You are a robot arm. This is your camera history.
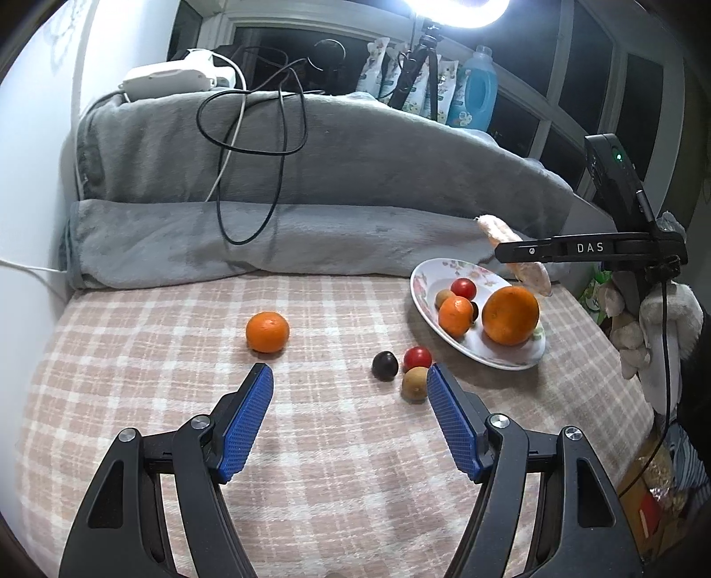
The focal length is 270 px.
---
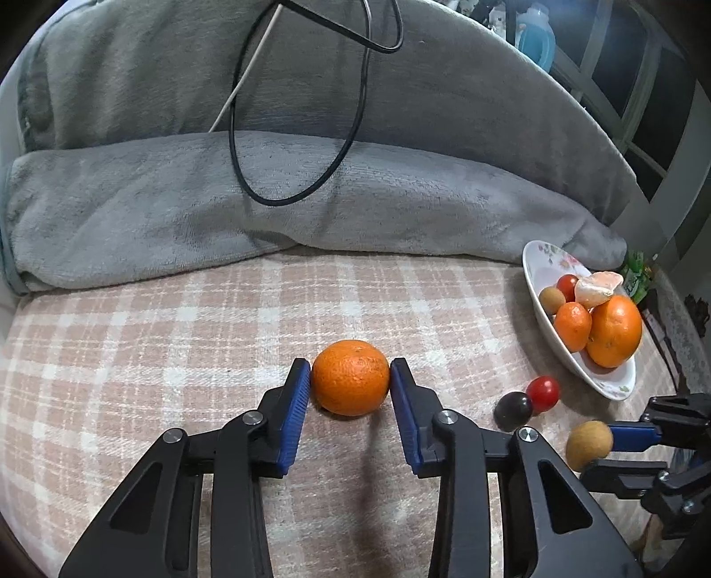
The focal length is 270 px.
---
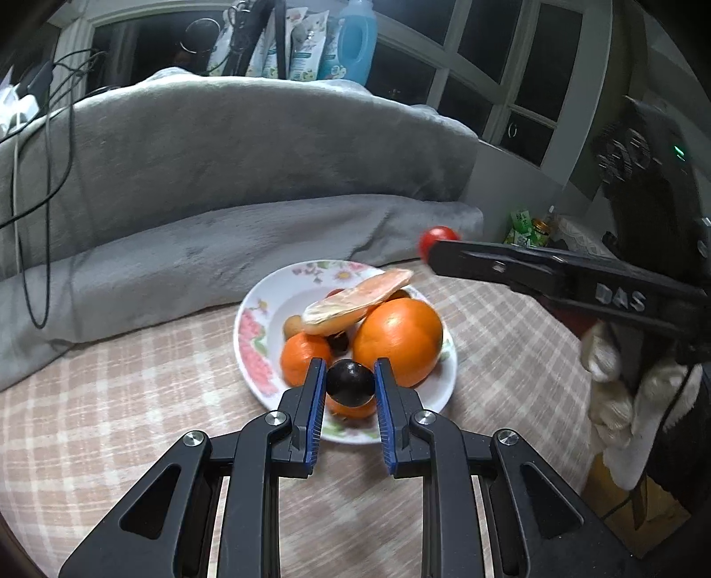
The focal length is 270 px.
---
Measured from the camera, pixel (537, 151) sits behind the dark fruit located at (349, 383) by 1218 millimetres.
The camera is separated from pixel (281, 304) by 230 millimetres.
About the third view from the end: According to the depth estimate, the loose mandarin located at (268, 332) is 206 millimetres from the camera.
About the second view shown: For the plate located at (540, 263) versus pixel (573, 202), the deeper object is pixel (573, 202).
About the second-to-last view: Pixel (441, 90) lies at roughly 154 millimetres from the camera.
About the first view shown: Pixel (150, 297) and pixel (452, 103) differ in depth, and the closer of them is pixel (150, 297).
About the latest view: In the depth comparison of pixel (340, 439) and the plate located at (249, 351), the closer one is pixel (340, 439).
